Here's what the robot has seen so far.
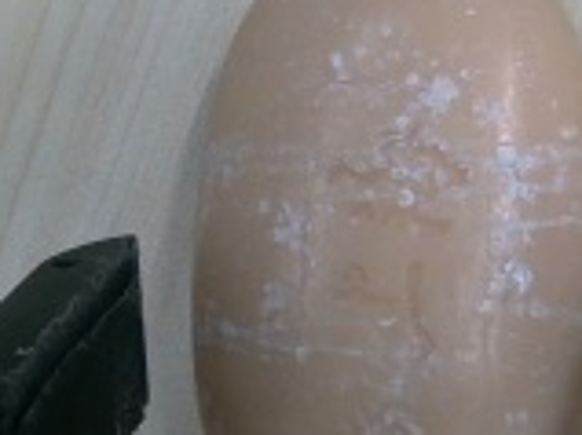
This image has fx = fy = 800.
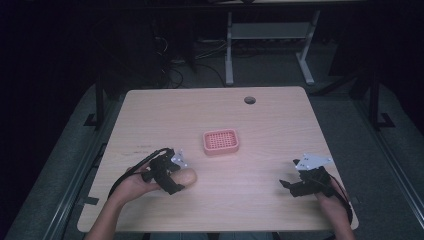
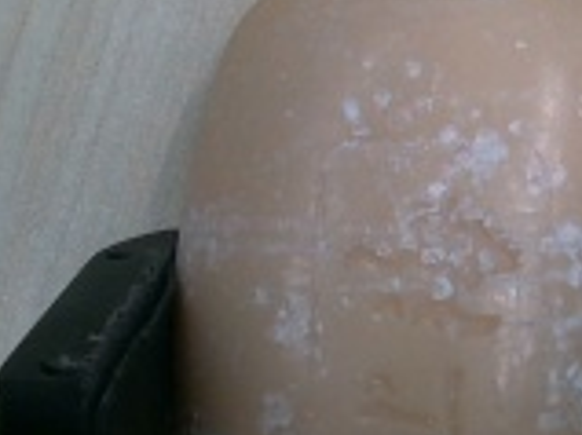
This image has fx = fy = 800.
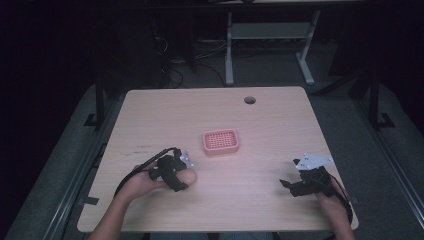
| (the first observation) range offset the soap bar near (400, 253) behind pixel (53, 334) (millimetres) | 26 |
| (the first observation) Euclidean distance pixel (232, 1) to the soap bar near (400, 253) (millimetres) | 59 |
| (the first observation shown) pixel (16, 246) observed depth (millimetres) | 139 |
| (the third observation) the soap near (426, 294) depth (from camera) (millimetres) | 72 |
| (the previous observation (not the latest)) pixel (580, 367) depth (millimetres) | 72 |
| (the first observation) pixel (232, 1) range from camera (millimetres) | 137 |
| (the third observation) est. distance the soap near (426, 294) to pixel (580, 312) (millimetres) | 15 |
